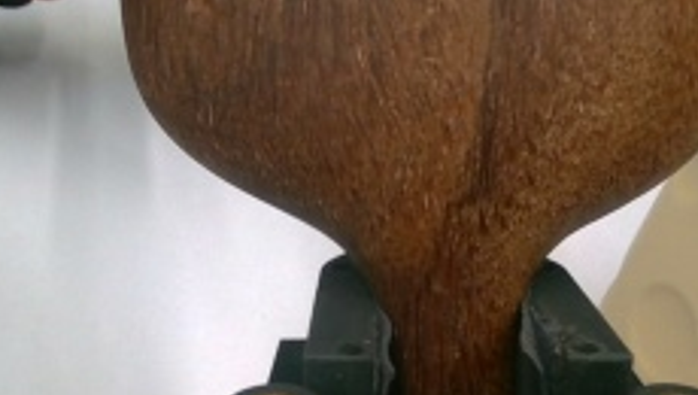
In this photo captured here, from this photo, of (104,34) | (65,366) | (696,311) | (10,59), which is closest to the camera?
(696,311)

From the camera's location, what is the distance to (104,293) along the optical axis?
253mm

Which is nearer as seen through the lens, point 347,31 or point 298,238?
point 347,31

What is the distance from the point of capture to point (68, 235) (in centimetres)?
27.4

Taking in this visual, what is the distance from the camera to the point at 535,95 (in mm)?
72

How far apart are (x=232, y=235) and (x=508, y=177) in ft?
0.732

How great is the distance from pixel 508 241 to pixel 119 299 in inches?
8.15

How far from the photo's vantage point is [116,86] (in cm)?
36.3

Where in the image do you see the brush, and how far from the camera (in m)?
(429, 80), 0.070 m

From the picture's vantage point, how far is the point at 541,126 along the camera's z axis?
72 millimetres

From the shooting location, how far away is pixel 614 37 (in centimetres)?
7.2

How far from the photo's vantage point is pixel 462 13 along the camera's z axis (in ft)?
0.228

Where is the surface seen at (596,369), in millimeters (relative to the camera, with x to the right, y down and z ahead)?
(26, 18, 67)

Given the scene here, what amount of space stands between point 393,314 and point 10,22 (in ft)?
1.287

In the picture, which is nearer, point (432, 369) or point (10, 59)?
point (432, 369)

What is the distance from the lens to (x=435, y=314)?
0.258 ft

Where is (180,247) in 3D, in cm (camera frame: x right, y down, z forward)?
(-6.9, 2.1, 27.6)

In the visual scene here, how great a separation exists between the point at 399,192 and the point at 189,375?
7.03 inches
